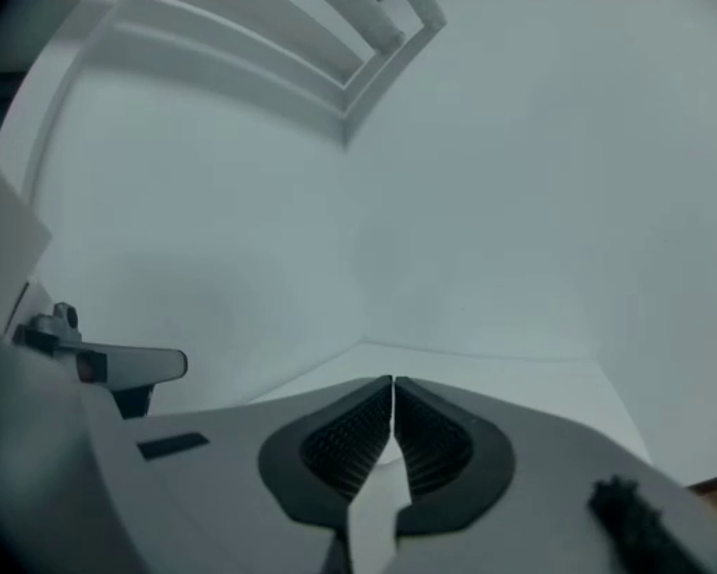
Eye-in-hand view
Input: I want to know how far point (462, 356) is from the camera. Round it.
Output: I'd say 0.58 m.
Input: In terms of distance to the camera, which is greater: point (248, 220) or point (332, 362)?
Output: Point (332, 362) lies farther out.
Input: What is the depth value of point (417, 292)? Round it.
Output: Maybe 0.67 m.
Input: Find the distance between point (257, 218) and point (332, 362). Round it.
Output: Estimated: 0.50 m.
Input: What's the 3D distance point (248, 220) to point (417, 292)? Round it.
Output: Looks like 0.55 m.
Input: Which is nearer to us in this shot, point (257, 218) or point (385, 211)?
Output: Point (257, 218) is closest.
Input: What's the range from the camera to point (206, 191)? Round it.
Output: Depth: 0.46 m.
